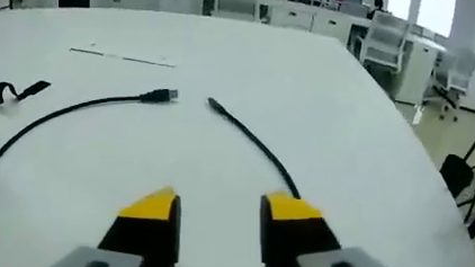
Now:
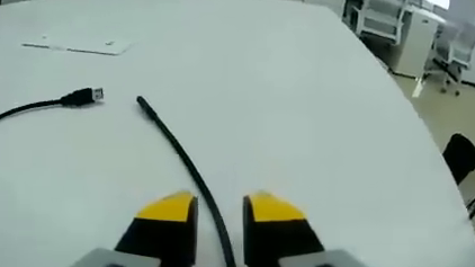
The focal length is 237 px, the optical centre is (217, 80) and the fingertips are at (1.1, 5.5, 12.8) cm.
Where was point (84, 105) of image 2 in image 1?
[161, 102]
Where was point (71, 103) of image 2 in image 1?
[150, 100]
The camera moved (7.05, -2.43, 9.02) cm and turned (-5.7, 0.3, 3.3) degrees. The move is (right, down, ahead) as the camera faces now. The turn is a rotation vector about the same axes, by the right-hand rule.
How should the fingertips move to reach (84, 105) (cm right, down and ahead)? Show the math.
Match in image 1: (161, 102)
Lens distortion: too large to triangulate
Depth ≈ 23.9 cm
Right of the camera ≈ -15.1 cm
Down from the camera ≈ 2.8 cm
Offset = (right, down, depth) − fingertips = (-15.1, 2.8, 23.9) − (1.1, 5.5, 12.8) = (-16.2, -2.7, 11.1) cm
Between the fingers? no
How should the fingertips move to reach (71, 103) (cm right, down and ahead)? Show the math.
Match in image 1: (150, 100)
Lens distortion: too large to triangulate
Depth ≈ 23.0 cm
Right of the camera ≈ -16.4 cm
Down from the camera ≈ 2.5 cm
Offset = (right, down, depth) − fingertips = (-16.4, 2.5, 23.0) − (1.1, 5.5, 12.8) = (-17.5, -3.0, 10.2) cm
Between the fingers? no
